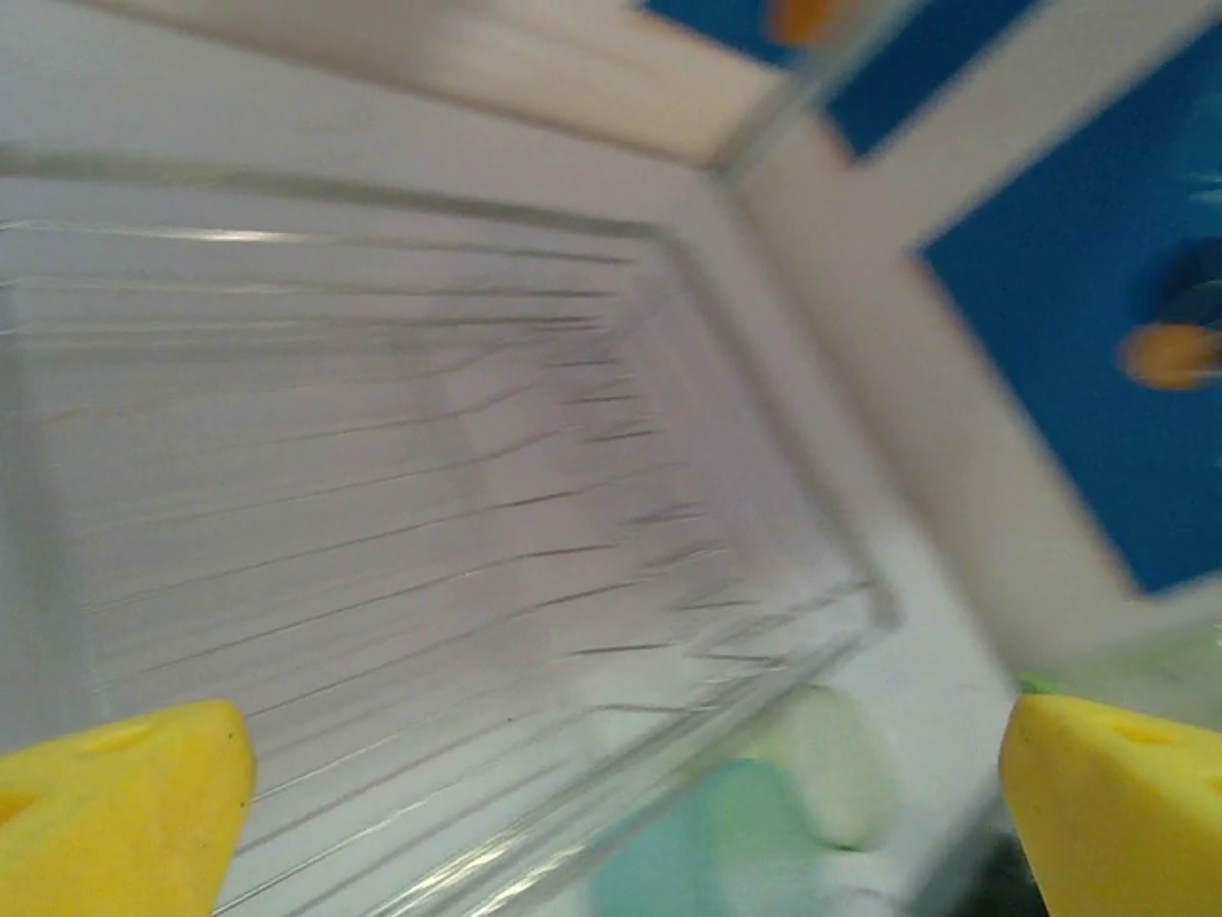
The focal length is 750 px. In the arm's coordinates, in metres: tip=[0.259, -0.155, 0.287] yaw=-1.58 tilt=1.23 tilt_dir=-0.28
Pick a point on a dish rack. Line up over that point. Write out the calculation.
Dish rack: pixel (396, 469)
Spot straight below the gripper: below the picture
Error right in the picture ≈ 0.037 m
Error up in the picture ≈ 0.231 m
Picture right, in the arm's axes = (cos(yaw), sin(yaw)) = (cos(-1.58), sin(-1.58)) = (-0.009, -1.000)
Picture up, in the arm's axes = (-sin(yaw), cos(yaw)) = (1.000, -0.009)
Move = error right × picture right + error up × picture up = 0.037 × (-0.009, -1.000) + 0.231 × (1.000, -0.009) = (0.231, -0.039) m
New position = tip + move = (0.259, -0.155) + (0.231, -0.039) = (0.490, -0.194) m
Distance to move = √(0.231² + (-0.039)²) = 0.234 m
Lined up before moving (within 0.02 m)? 0.234 ≥ 0.02, so no
